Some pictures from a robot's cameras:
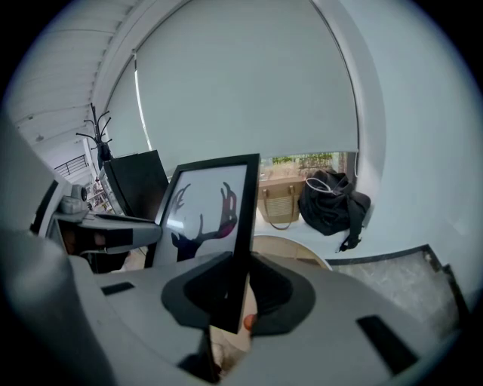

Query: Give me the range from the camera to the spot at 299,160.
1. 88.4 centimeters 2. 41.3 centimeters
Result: 1
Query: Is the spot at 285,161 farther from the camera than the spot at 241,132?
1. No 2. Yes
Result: 2
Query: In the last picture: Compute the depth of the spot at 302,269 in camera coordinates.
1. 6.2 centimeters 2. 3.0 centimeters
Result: 1
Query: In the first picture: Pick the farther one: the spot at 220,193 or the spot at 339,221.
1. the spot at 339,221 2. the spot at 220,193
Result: 1
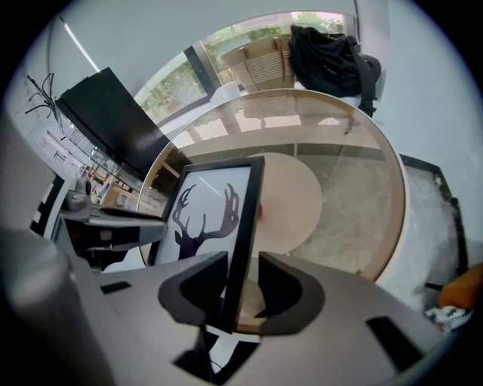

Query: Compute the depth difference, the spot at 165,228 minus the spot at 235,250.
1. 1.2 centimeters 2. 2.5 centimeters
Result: 2
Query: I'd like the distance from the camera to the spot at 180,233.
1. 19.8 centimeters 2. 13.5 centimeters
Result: 2
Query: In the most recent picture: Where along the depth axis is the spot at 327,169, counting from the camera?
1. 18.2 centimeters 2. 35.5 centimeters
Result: 2
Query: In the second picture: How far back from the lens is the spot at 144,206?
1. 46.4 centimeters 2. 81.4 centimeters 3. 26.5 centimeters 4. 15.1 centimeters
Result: 3
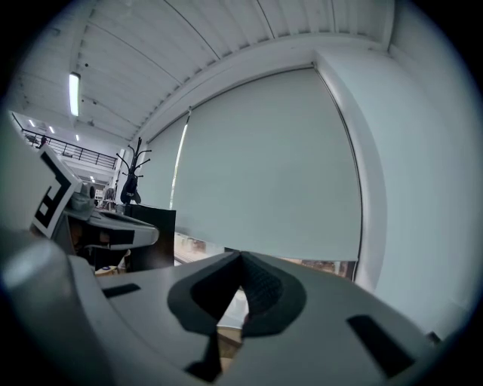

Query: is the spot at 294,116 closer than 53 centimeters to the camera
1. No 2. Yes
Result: 1
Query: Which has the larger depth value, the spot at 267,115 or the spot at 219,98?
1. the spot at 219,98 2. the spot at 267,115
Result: 1
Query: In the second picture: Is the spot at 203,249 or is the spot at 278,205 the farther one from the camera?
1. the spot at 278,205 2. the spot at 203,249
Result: 1
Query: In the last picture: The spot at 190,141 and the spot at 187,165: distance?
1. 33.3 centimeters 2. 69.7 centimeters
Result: 1
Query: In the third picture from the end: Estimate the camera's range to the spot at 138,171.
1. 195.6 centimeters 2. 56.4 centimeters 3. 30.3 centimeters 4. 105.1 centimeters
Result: 2
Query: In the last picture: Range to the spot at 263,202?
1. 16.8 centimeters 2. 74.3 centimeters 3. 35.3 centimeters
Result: 2
